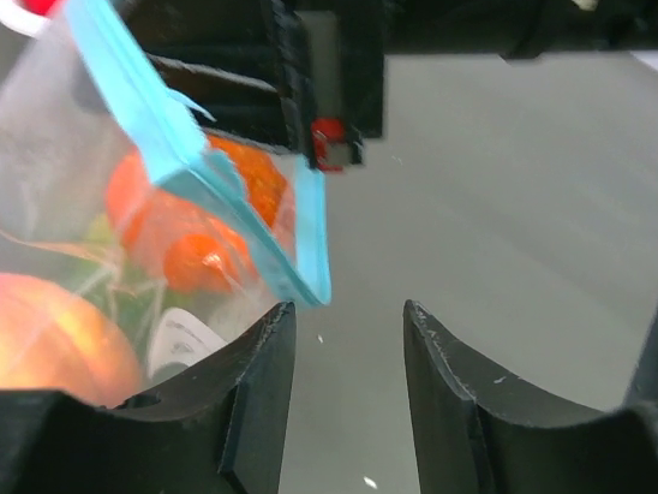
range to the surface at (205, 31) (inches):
5
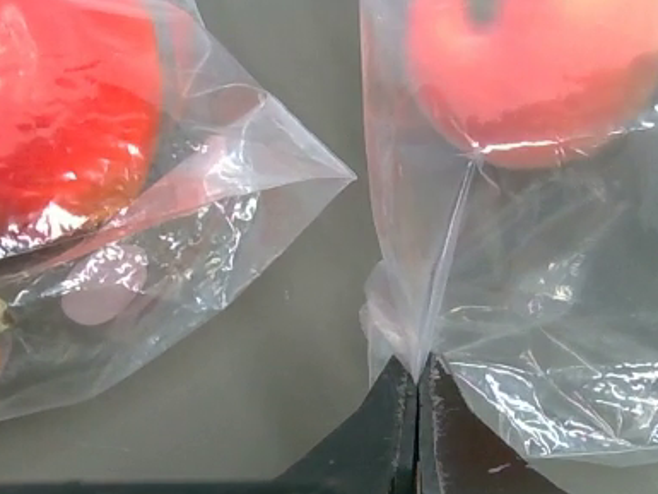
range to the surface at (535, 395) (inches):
6
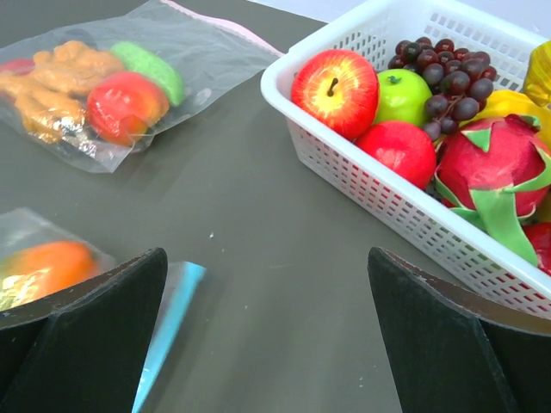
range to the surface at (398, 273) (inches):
5
